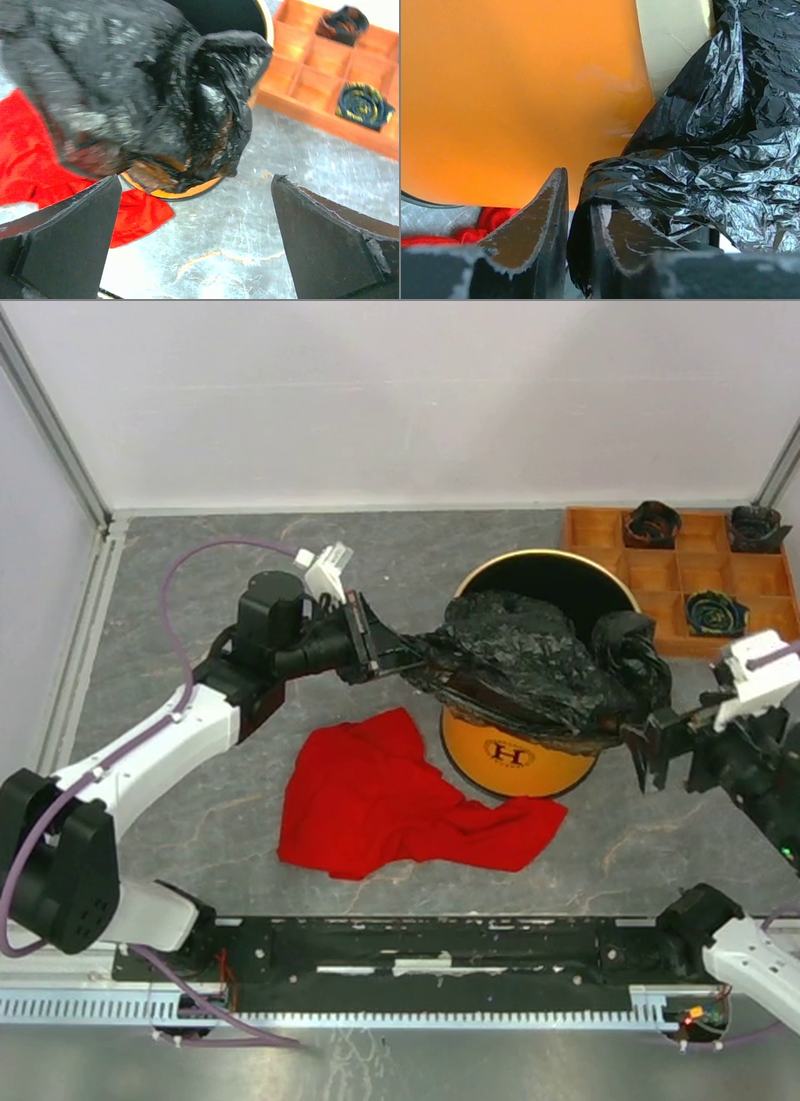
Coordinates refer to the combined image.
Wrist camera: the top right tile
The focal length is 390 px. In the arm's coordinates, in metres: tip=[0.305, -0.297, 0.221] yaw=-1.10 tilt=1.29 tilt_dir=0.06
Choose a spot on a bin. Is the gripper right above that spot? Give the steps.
Bin: pixel (490, 61)
Where the gripper would land: (576, 174)
Offset right in the picture ≈ -0.003 m
Offset up in the picture ≈ 0.055 m
Picture right, in the arm's axes = (cos(yaw), sin(yaw)) = (cos(-1.10), sin(-1.10)) = (0.454, -0.891)
Picture up, in the arm's axes = (-sin(yaw), cos(yaw)) = (0.891, 0.454)
Move = offset right · picture right + offset up · picture up = -0.003 · (0.454, -0.891) + 0.055 · (0.891, 0.454) = (0.048, 0.028) m
New position = tip + move = (0.305, -0.297) + (0.048, 0.028) = (0.353, -0.269) m
Distance to move = √(0.048² + 0.028²) = 0.056 m
Lined up (within 0.02 m)? 0.056 ≥ 0.02, so no
